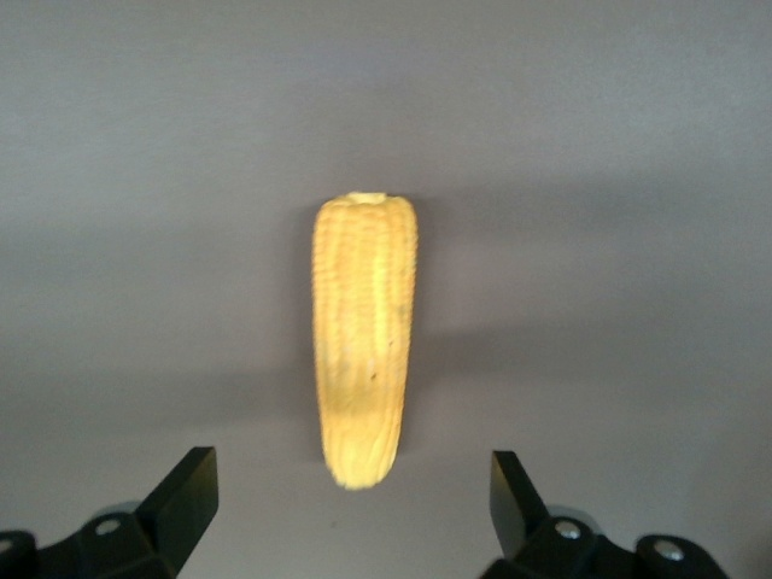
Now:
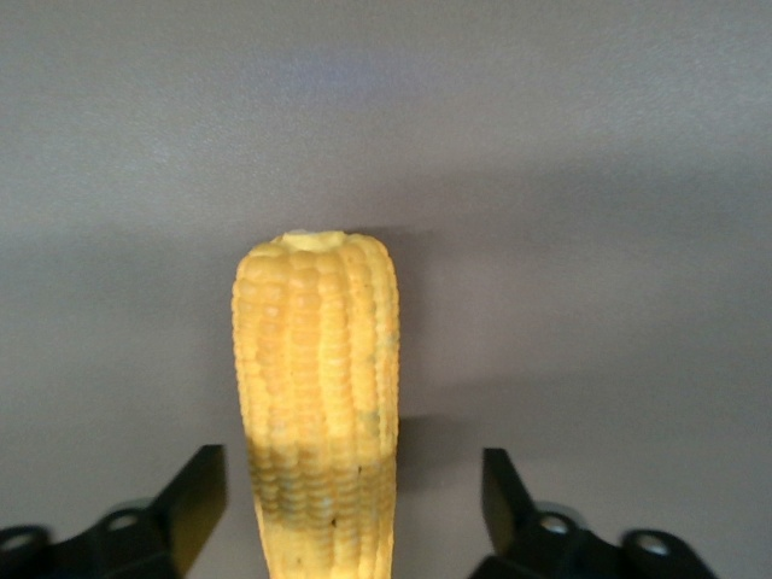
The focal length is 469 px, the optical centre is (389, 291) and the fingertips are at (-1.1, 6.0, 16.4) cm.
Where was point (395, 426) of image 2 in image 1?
[410, 323]
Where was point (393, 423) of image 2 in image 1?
[410, 320]
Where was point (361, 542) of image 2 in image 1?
[388, 394]
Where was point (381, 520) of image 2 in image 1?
[399, 383]
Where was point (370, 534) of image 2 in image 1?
[393, 392]
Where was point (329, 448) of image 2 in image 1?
[375, 327]
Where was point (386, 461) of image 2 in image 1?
[405, 342]
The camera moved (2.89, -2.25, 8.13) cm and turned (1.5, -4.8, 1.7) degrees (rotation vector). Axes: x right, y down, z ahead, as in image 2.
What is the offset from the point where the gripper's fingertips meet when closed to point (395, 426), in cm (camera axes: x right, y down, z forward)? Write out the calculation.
In image 1: (410, 323)
Lens distortion: small
Corrected for the turn = (410, 323) rotated by (-1.5, 4.8, -1.7) degrees = (451, 334)
Shift in y = 334 - 426 = -92 px
Pixels from centre = 334 - 291 = 43 px
Depth = (focal length * move down - pixels from centre * move ahead) / shift = (469 * (-2.25) - 43 * 8.13) / (-92) = (-1055.25 - 349.59) / (-92) = -1404.84 / (-92) = 15.3 cm
Right of the camera = (x - centre x) * depth / focal length = (395 - 389) * 15.3 / 469 = 0.2 cm
Down from the camera = (y - centre y) * depth / focal length = (426 - 291) * 15.3 / 469 = 4.4 cm
Offset = (right, down, depth) - fingertips = (0.2, 4.4, 15.3) - (-1.1, 6.0, 16.4) = (1.3, -1.6, -1.1) cm
Between the fingers? maybe
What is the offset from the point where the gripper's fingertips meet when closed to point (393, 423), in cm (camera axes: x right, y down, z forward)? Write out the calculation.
In image 1: (410, 320)
Lens distortion: small
Corrected for the turn = (410, 320) rotated by (-1.5, 4.8, -1.7) degrees = (451, 331)
Shift in y = 331 - 423 = -92 px
Pixels from centre = 331 - 291 = 40 px
Depth = (focal length * move down - pixels from centre * move ahead) / shift = (469 * (-2.25) - 40 * 8.13) / (-92) = (-1055.25 - 325.2) / (-92) = -1380.45 / (-92) = 15.0 cm
Right of the camera = (x - centre x) * depth / focal length = (393 - 389) * 15.0 / 469 = 0.1 cm
Down from the camera = (y - centre y) * depth / focal length = (423 - 291) * 15.0 / 469 = 4.2 cm
Offset = (right, down, depth) - fingertips = (0.1, 4.2, 15.0) - (-1.1, 6.0, 16.4) = (1.2, -1.8, -1.4) cm
Between the fingers? no
